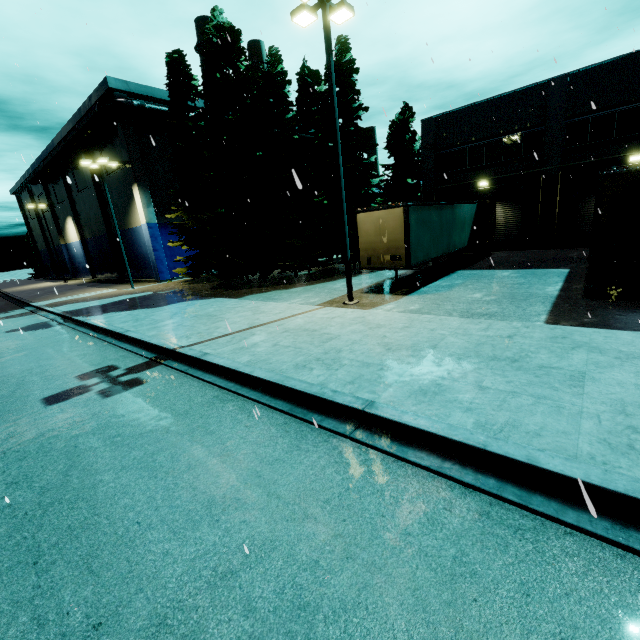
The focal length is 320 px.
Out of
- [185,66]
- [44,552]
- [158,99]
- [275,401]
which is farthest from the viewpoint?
[158,99]

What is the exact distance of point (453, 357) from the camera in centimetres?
648

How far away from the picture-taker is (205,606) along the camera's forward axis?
279 cm

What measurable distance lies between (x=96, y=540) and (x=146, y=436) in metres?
2.00

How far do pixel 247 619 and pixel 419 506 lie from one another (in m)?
1.95

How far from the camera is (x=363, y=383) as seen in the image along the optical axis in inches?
230

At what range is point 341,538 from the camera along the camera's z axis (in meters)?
3.26

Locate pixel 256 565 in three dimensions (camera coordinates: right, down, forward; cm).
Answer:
(-61, 237, 309)

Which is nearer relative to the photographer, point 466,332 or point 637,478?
point 637,478

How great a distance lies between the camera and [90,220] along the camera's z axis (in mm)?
37844

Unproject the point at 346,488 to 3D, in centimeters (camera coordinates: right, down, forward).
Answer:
(32, 204, 388)

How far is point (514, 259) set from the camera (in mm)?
19016

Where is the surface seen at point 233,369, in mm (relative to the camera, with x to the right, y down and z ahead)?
(-1933, 1106, 7152)

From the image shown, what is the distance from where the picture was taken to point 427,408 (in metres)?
4.85

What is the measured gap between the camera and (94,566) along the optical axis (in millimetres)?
3268

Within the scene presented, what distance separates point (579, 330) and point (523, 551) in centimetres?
599

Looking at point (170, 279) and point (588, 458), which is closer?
point (588, 458)

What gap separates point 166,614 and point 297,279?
62.6ft

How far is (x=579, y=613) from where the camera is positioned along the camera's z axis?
8.03 ft

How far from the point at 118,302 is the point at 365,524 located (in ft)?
66.8

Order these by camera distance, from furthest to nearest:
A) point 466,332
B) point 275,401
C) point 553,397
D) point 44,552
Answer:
point 466,332 → point 275,401 → point 553,397 → point 44,552

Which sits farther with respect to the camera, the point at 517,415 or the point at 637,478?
the point at 517,415

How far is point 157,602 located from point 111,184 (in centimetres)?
3765
